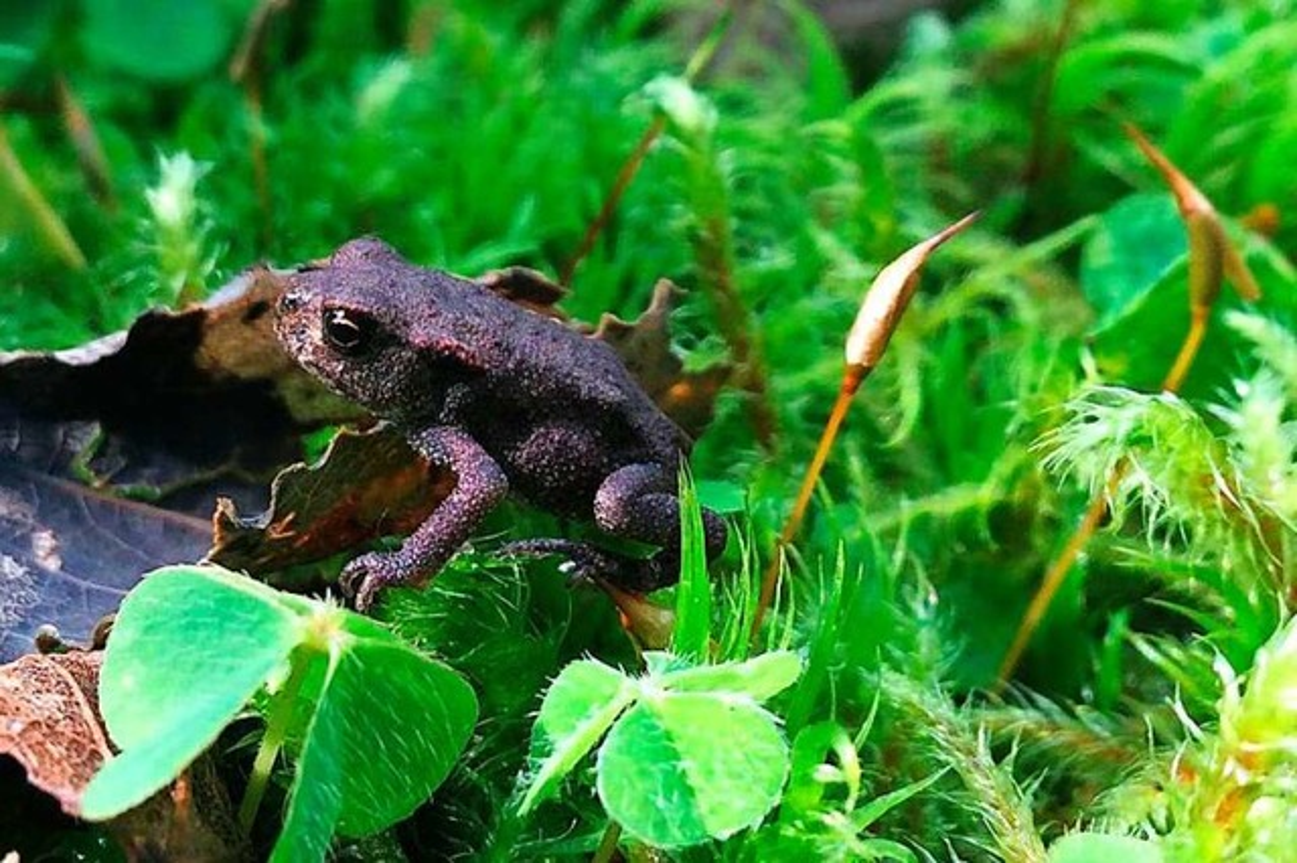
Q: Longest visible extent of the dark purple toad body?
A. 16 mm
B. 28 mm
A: A
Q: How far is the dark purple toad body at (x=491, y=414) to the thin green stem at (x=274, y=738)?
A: 16 mm
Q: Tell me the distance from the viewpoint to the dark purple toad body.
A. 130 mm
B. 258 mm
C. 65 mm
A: C
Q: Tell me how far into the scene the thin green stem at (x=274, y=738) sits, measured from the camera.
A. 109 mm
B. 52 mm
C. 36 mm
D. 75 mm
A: B
